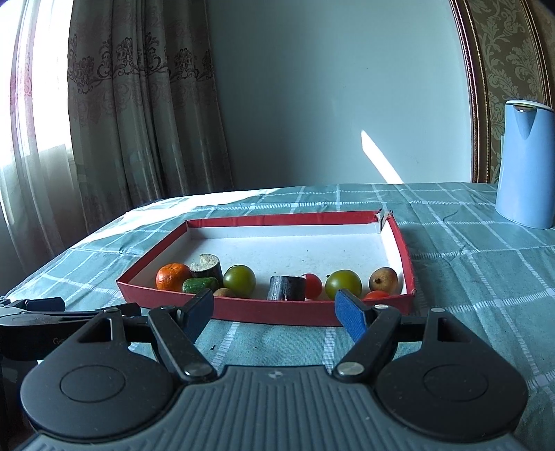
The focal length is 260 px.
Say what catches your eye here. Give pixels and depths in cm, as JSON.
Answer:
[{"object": "brown pear-like fruit", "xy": [383, 279], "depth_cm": 22.9}, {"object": "dark cylinder", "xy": [287, 288], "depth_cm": 21.8}, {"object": "red tomato", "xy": [313, 285], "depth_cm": 24.4}]

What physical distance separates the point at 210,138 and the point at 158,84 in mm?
466

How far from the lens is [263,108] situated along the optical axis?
1.191 m

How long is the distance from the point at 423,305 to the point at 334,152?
1007 mm

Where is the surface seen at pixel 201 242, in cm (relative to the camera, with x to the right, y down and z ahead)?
(-11.8, 1.9, 40.9)

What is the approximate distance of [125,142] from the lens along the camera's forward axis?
0.844 m

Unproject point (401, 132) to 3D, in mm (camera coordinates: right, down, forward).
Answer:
(525, -407, 932)

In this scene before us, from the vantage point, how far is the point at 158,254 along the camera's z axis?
343mm

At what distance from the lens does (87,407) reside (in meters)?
0.034

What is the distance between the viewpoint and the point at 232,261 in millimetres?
342

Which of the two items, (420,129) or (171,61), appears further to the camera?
(171,61)

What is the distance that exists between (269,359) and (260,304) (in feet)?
0.154

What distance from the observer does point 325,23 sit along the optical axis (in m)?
0.878

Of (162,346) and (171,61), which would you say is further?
(171,61)

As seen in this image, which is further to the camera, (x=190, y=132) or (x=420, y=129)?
(x=190, y=132)

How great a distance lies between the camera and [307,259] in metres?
0.323

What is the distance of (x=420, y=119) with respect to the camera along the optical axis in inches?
34.09

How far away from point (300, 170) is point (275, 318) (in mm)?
1085
